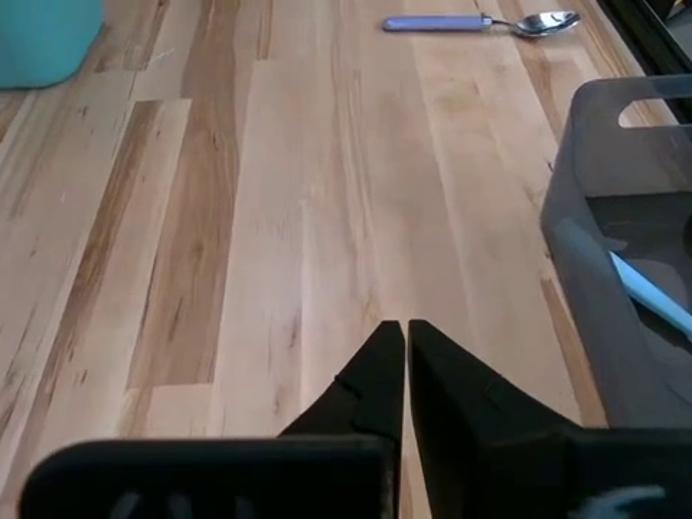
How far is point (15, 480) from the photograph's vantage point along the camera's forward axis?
0.216 meters

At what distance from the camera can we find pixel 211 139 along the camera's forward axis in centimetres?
34.1

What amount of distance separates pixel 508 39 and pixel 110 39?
351 mm

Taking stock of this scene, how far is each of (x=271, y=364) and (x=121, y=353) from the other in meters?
0.080

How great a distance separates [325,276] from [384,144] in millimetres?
116

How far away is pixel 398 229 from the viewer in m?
0.289

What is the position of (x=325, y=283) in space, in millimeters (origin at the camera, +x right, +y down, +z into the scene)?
(-12, 14, 269)

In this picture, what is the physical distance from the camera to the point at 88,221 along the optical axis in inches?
11.85

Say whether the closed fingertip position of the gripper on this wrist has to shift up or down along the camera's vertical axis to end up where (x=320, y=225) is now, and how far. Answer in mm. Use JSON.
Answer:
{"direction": "up", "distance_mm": 40}

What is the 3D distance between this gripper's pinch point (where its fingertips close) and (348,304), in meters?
0.153

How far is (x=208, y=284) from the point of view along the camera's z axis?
0.272 meters

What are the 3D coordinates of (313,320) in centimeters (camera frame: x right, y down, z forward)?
(-1.8, 3.3, 25.6)

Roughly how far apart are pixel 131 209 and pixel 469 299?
219 mm

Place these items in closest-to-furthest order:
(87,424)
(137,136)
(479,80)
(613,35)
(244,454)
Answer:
(244,454), (87,424), (137,136), (479,80), (613,35)

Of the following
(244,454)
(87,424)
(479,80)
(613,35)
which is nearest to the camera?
(244,454)

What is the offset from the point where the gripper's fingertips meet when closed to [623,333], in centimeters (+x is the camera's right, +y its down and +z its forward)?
(10.3, 1.2, 8.3)

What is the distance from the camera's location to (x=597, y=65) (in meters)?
0.376

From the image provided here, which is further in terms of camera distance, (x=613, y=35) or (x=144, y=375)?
(x=613, y=35)

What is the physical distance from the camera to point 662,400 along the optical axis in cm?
16.8

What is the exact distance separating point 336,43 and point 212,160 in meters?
0.164

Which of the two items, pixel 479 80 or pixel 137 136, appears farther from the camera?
pixel 479 80

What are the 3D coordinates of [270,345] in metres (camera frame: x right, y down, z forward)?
(-0.040, 0.045, 0.249)

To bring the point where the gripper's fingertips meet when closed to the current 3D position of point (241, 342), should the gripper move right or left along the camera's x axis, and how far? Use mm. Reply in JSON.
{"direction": "left", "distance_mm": 70}

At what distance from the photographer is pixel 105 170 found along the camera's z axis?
0.326 m

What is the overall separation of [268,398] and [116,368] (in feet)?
0.271

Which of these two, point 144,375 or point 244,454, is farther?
point 144,375

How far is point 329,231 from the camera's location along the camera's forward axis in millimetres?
290
